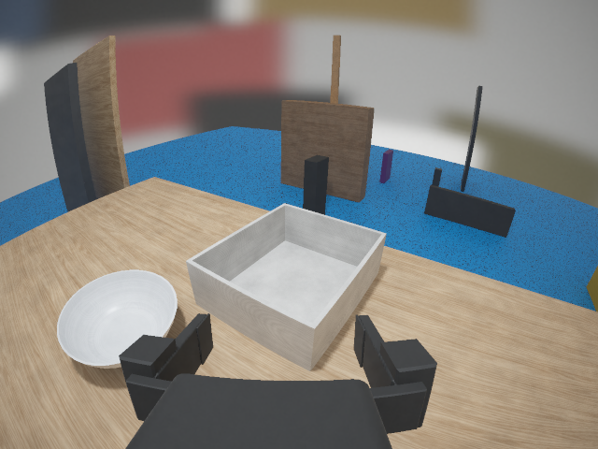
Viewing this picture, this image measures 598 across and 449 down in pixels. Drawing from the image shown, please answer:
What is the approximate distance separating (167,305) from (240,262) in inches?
5.77

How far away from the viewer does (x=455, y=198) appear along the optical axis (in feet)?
6.915

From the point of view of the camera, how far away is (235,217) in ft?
2.203

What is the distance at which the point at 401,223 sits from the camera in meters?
2.146

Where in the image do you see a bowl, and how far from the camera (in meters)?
(115, 316), 0.360 meters

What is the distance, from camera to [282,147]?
2.645 m

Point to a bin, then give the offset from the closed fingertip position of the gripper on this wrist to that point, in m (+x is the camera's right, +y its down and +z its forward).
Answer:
(289, 278), offset (-0.007, 0.028, 0.319)

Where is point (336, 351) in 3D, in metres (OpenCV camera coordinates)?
(0.049, 0.163, 0.345)

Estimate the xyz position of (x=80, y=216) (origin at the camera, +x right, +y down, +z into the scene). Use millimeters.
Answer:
(-621, -23, 656)

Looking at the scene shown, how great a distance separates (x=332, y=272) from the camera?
49.0 centimetres

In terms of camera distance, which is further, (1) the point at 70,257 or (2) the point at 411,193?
(2) the point at 411,193

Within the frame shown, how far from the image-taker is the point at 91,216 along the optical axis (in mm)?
657

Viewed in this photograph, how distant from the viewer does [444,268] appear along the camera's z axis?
504 mm

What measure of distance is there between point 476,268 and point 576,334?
1453 millimetres

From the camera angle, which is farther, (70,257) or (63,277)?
(70,257)

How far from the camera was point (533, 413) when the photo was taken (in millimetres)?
218

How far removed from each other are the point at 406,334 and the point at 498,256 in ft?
6.150

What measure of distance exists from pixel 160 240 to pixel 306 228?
314 mm

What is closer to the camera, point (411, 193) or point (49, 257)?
point (49, 257)
